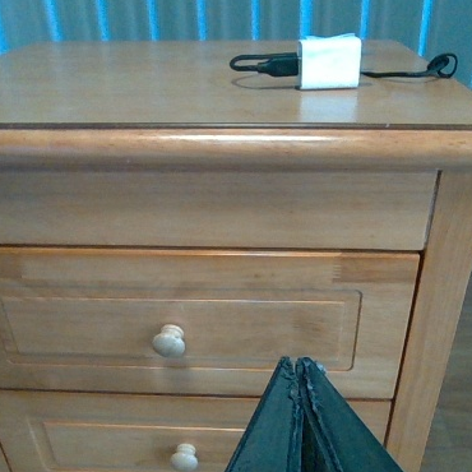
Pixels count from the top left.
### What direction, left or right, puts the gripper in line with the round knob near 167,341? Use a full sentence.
Relative to the end effector, the round knob near 167,341 falls on the left.

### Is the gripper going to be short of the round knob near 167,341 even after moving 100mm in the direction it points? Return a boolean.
true

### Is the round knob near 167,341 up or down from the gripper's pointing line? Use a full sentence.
For pointing at the round knob near 167,341, the required vertical shift in the gripper frame is down.

